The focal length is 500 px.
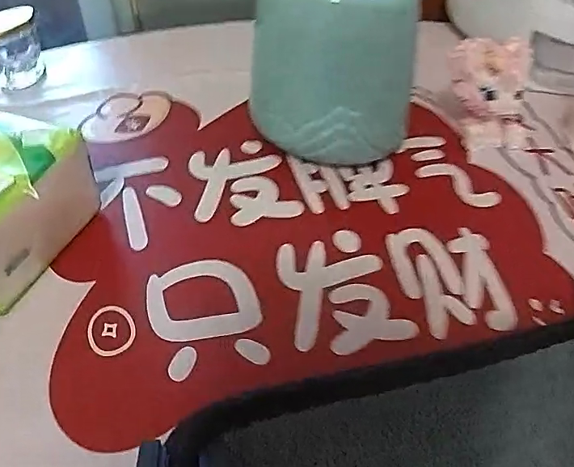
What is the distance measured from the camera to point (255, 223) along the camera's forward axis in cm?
29.9

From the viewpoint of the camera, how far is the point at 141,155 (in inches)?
13.31

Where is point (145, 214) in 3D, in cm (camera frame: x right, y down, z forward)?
(-8.7, -1.3, 29.9)

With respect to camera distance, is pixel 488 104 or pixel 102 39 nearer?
pixel 488 104

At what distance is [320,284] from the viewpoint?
0.894 feet

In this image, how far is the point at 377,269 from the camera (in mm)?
283

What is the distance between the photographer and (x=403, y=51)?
0.292m

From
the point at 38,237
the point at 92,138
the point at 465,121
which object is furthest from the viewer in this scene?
the point at 465,121

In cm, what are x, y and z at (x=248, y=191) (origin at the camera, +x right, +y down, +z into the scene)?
(-2.4, -2.7, 31.8)

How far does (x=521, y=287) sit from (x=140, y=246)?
234 mm

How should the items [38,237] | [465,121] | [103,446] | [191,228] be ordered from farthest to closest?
[465,121]
[191,228]
[38,237]
[103,446]

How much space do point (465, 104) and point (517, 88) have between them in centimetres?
4.6

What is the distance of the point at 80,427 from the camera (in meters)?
0.203

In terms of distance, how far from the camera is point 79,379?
0.720 feet

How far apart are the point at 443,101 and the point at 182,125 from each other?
228 millimetres

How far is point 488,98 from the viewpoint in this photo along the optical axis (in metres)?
0.350

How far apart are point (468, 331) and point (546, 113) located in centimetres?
29.8

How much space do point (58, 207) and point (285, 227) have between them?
132 millimetres

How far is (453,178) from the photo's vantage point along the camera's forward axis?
0.348 m

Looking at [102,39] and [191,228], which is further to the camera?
[102,39]

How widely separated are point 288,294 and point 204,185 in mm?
98

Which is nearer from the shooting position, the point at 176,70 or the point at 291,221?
the point at 291,221

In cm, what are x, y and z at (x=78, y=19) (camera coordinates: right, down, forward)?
(-21.5, -25.0, 48.8)
